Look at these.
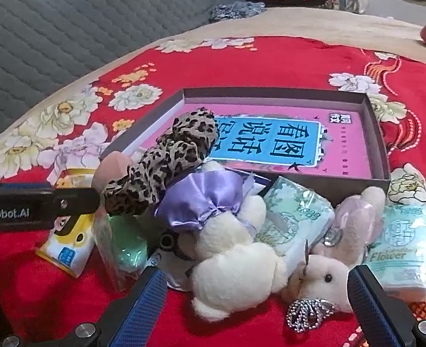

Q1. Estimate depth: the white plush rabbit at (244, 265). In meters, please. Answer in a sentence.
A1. The white plush rabbit at (244, 265) sits 0.165 m from the camera.

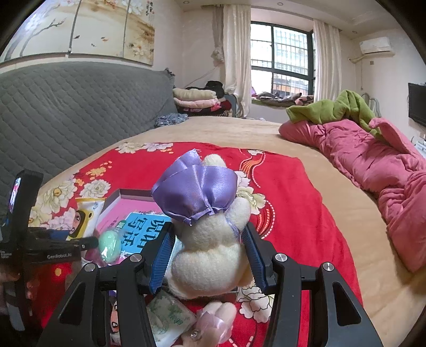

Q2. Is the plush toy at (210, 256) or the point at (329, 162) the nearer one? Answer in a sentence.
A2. Of the plush toy at (210, 256) and the point at (329, 162), nearest the camera position is the plush toy at (210, 256).

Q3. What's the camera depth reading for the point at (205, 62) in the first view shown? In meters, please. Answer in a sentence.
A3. The depth at the point at (205, 62) in the first view shown is 0.645 m.

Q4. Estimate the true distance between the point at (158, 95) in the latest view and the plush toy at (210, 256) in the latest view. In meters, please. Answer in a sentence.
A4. The vector from the point at (158, 95) in the latest view to the plush toy at (210, 256) in the latest view has a length of 1.630 m.

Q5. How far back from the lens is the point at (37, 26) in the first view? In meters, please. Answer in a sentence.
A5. The camera's distance to the point at (37, 26) in the first view comes out to 0.601 m.

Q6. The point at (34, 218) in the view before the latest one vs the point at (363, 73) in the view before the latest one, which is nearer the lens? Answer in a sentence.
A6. Depth-wise, of the point at (34, 218) in the view before the latest one and the point at (363, 73) in the view before the latest one, the nearer is the point at (34, 218) in the view before the latest one.

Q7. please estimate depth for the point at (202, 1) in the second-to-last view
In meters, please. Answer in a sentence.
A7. The camera's distance to the point at (202, 1) in the second-to-last view comes out to 1.293 m.

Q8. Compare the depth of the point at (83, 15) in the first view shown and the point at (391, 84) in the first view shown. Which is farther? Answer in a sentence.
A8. Comparing the point at (83, 15) in the first view shown with the point at (391, 84) in the first view shown, the object at greater depth is the point at (83, 15) in the first view shown.

